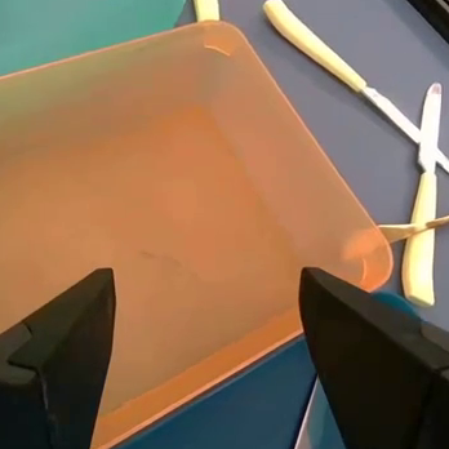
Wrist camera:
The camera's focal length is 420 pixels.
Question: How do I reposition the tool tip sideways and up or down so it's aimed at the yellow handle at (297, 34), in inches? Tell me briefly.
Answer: Just 3.6 inches to the right and 3.2 inches up.

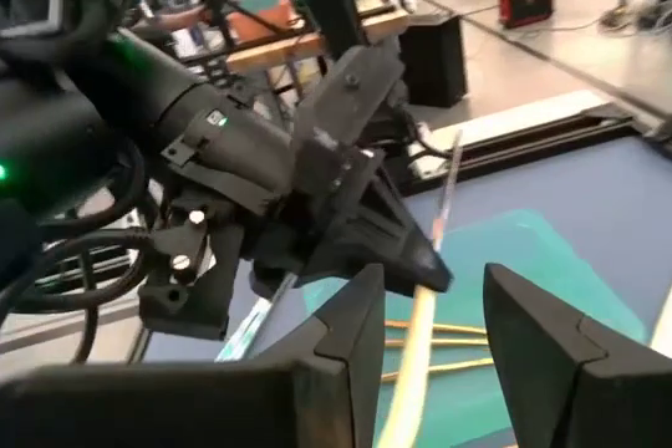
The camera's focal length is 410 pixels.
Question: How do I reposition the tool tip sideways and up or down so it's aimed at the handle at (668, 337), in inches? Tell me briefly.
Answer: Just 9.1 inches to the right and 6.3 inches down.

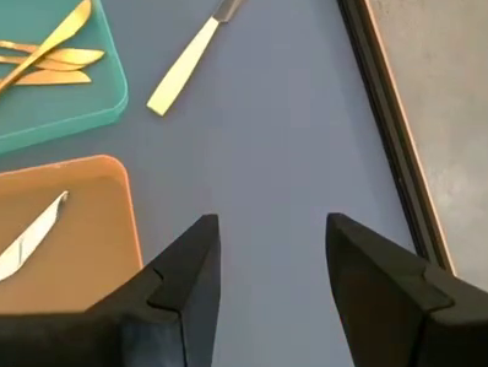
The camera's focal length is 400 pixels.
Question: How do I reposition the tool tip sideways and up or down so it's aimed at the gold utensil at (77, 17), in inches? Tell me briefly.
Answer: Just 6.1 inches to the left and 2.4 inches up.

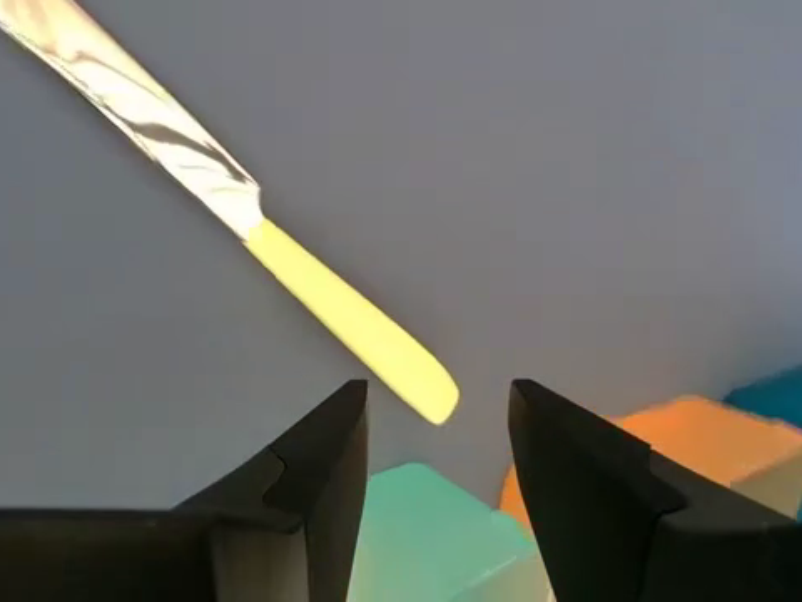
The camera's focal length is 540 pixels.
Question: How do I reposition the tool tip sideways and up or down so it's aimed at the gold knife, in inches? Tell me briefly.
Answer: Just 3.4 inches to the left and 2.9 inches up.

